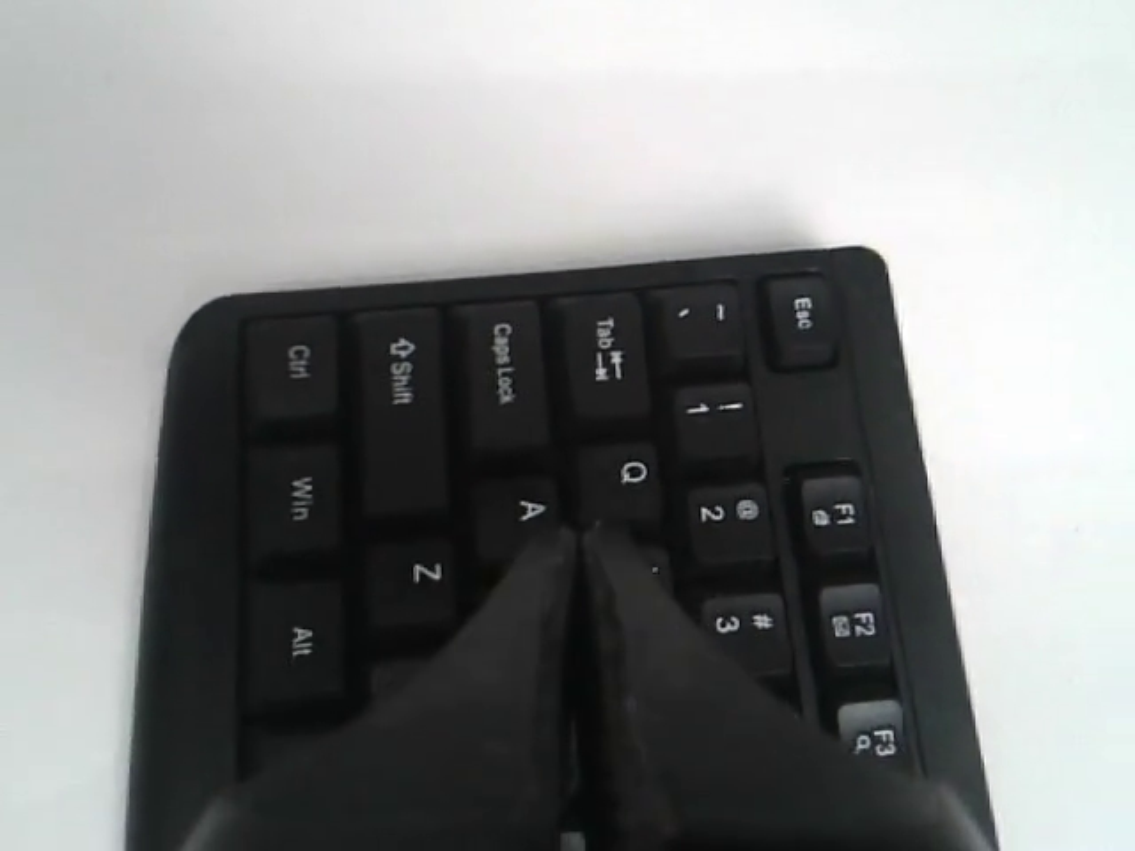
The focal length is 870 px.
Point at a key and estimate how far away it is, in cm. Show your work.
Location: (399, 341)
Endpoints: (398, 311), (406, 515)
Span in the image = √((406 - 398)² + (515 - 311)²) = 204 px
Actual span ≈ 3.8 cm
Distance from the camera = focal length · actual span / span in the image = 870 · 3.8 / 204 = 16.2 cm
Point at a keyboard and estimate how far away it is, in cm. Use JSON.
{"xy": [373, 442], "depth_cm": 15.6}
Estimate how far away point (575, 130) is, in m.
0.20
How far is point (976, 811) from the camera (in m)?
0.15
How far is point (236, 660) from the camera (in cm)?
14.9
